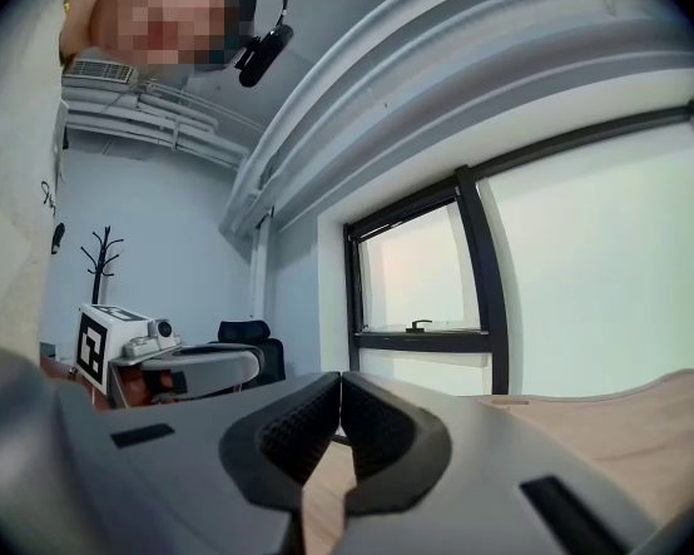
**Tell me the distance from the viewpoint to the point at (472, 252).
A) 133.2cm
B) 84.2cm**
B)

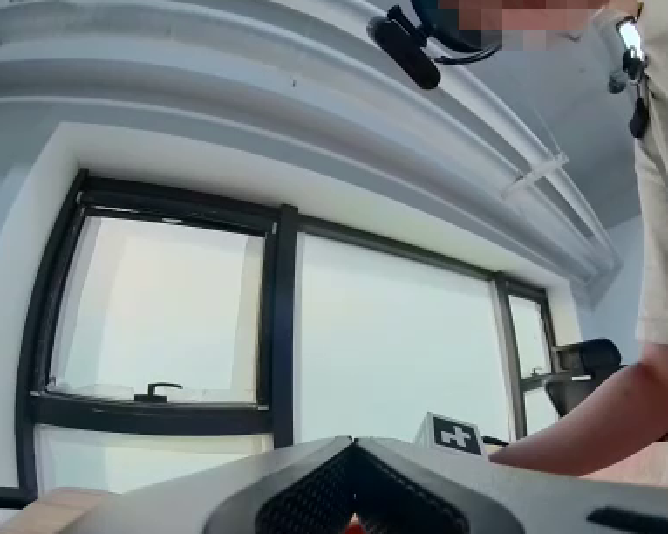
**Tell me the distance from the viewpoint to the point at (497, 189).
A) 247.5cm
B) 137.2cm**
B)

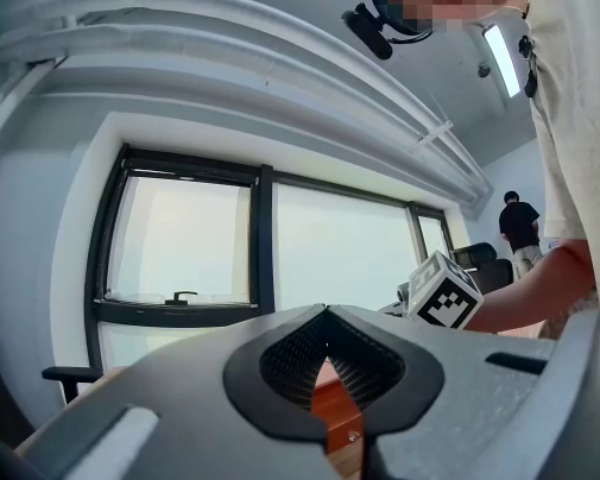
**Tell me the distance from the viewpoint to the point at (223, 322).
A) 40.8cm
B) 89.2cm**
B)

